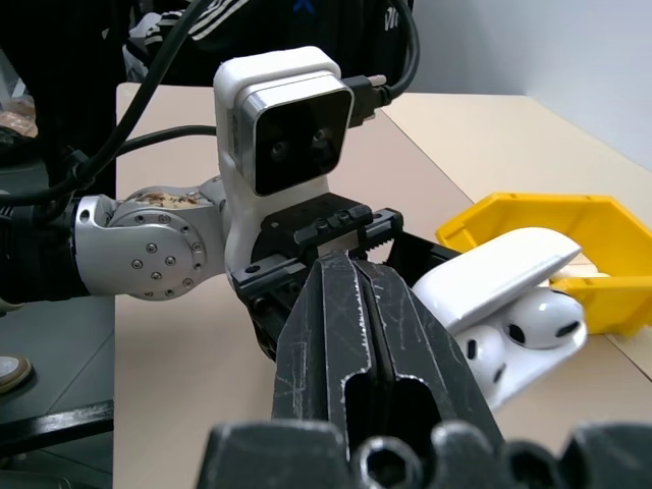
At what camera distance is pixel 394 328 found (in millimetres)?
66

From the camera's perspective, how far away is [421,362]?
0.062 meters

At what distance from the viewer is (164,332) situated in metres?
0.286

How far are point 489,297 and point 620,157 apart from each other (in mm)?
764

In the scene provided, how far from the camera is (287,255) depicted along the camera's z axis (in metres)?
0.163

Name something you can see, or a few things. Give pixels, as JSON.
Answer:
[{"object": "case", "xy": [508, 307]}]

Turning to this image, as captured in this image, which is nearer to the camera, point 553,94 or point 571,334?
point 571,334

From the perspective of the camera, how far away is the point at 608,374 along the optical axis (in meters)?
0.320

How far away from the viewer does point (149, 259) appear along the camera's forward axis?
0.722 feet

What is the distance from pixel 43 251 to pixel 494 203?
0.333 metres

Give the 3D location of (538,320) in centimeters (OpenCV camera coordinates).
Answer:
(6.0, 2.2, 11.0)

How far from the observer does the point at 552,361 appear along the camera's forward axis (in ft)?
0.371

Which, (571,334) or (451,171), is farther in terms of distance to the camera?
(451,171)

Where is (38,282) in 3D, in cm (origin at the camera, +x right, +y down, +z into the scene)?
(-15.4, 2.3, 21.8)

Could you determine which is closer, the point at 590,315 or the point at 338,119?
the point at 338,119

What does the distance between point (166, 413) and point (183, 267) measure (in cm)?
9.4

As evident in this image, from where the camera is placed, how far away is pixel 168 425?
240mm

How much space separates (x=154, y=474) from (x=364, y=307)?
0.702ft
